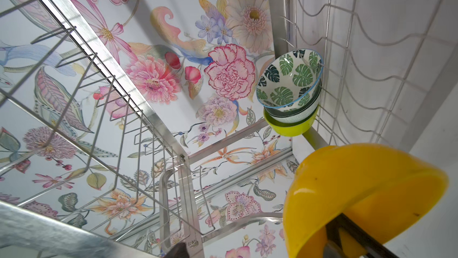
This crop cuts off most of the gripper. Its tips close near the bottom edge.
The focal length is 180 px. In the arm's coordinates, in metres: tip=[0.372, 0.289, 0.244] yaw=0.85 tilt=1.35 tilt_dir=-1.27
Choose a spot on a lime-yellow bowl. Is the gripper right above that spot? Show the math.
Lime-yellow bowl: pixel (287, 129)
Going straight down, the gripper lands at: (330, 213)
Offset right in the picture ≈ -0.079 m
Offset up in the picture ≈ -0.237 m (measured in the arm's xy plane; from this camera angle, the point appears above the landing spot)
Picture right, in the arm's axes = (cos(yaw), sin(yaw)) = (cos(0.85), sin(0.85)) = (0.660, 0.751)
Picture up, in the arm's axes = (-sin(yaw), cos(yaw)) = (-0.751, 0.660)
Move = offset right · picture right + offset up · picture up = -0.079 · (0.660, 0.751) + (-0.237) · (-0.751, 0.660) = (0.126, -0.216) m
Goal = tip + move = (0.372, 0.289) + (0.126, -0.216) = (0.498, 0.073) m
Length of the move = √(0.126² + (-0.216)²) = 0.250 m
Lined up (within 0.02 m)? 0.250 ≥ 0.02, so no
